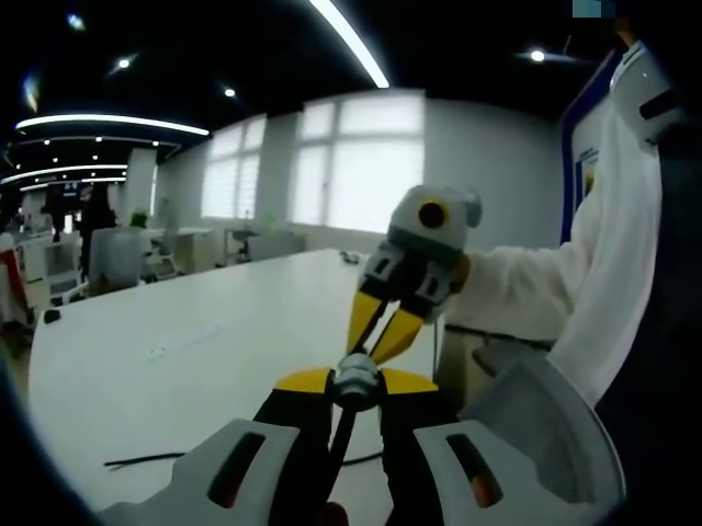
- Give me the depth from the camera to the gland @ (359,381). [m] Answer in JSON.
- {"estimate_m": 0.09}
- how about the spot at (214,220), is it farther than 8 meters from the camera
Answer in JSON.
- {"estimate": false}
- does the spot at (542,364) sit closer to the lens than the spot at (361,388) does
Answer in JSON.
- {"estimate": false}
